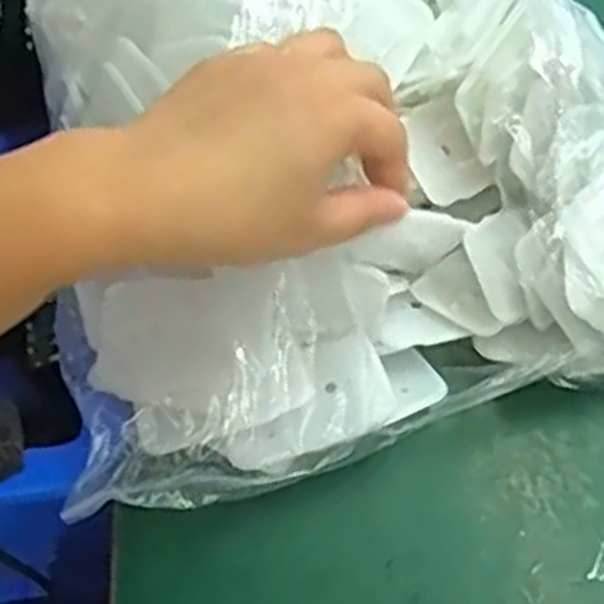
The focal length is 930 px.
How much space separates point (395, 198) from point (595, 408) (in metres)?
0.131

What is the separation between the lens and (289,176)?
299 mm

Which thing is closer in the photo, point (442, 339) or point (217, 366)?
point (217, 366)

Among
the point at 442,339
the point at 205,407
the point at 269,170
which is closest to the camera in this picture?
the point at 269,170

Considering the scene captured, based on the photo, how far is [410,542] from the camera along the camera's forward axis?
1.195ft

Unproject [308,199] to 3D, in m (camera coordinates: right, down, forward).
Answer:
(0.002, -0.034, 0.305)

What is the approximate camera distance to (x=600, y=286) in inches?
13.73

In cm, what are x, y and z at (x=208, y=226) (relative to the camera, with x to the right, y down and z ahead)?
(-2.9, -2.3, 29.3)

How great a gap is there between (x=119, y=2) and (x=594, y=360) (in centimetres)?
25.6

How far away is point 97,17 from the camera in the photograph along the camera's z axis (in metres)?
0.419

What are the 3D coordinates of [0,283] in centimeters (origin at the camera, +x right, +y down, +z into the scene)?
(-9.0, -0.6, 28.2)

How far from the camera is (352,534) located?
0.364m

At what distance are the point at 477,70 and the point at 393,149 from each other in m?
0.076

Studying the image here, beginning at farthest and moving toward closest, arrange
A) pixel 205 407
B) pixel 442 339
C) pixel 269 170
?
pixel 442 339, pixel 205 407, pixel 269 170

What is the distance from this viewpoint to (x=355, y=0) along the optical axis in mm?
403

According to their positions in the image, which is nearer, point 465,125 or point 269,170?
point 269,170

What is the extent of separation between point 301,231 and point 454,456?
12.6 centimetres

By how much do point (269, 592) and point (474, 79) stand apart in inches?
8.79

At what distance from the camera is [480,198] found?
407mm

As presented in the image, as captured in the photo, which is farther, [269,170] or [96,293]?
[96,293]

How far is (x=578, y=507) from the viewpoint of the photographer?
0.372 metres

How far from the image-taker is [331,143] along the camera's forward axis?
0.306 m

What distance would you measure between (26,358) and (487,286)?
0.862 ft
